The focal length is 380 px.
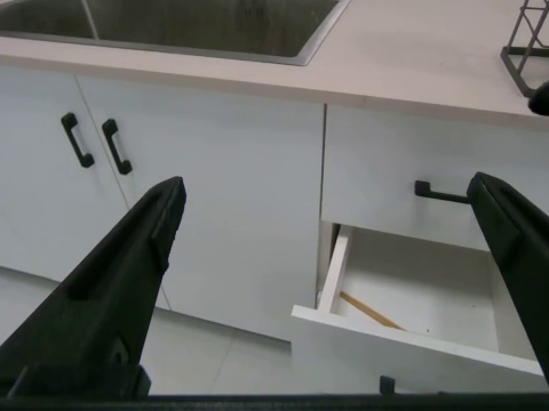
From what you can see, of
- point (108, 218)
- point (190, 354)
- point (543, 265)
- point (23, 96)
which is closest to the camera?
point (543, 265)

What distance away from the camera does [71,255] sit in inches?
36.53

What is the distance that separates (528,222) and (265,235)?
0.573m

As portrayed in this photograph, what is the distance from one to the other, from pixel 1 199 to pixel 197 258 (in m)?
0.475

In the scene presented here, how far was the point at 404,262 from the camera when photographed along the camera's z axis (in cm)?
73.7

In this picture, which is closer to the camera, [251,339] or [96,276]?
[96,276]

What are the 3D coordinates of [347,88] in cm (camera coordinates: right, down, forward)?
(8.9, -14.3, 45.1)

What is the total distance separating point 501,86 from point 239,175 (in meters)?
0.384

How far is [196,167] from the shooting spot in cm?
61.4

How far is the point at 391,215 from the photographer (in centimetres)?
55.2

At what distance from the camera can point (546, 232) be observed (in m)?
0.093

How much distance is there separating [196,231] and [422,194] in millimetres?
420

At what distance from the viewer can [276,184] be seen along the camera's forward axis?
1.911 ft

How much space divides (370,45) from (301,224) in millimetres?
308

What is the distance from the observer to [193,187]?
0.645 m

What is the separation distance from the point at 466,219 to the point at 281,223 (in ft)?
0.943

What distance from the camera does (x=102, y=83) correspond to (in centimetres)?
57.0

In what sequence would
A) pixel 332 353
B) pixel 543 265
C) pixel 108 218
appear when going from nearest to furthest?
pixel 543 265 → pixel 332 353 → pixel 108 218

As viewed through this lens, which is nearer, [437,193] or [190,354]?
[437,193]

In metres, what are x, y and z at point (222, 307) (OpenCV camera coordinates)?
(-0.118, 0.235, 0.864)

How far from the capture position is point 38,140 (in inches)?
27.66

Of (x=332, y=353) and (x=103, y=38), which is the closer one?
(x=332, y=353)

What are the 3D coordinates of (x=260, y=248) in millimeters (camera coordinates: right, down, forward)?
(-25, 79, 691)
